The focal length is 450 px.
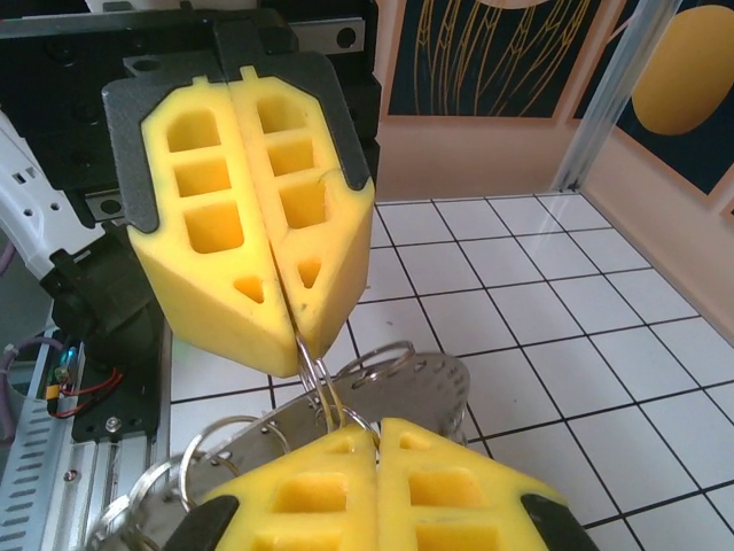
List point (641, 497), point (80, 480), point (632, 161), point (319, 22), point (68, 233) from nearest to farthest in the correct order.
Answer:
point (319, 22) → point (68, 233) → point (80, 480) → point (641, 497) → point (632, 161)

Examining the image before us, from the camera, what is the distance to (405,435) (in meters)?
0.082

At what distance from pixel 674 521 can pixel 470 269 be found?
0.359m

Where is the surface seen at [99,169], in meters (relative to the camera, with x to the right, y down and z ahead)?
(-0.077, -0.032, 0.129)

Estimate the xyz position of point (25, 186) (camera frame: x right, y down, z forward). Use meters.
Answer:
(-0.262, -0.072, 0.344)

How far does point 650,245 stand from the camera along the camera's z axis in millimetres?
760

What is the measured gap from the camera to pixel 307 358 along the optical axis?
0.296 feet

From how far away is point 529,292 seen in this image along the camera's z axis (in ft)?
2.059

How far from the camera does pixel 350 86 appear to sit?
0.476 feet

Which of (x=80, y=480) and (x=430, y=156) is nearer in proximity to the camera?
(x=80, y=480)

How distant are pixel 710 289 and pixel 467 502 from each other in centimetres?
78.1

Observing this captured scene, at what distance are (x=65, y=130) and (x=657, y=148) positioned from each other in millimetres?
839

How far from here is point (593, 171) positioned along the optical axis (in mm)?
860

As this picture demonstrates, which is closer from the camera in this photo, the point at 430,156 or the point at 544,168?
the point at 430,156

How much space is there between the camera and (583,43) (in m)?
0.713

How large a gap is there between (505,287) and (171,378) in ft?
1.426

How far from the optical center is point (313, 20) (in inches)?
5.27

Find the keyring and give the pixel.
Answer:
(459, 392)
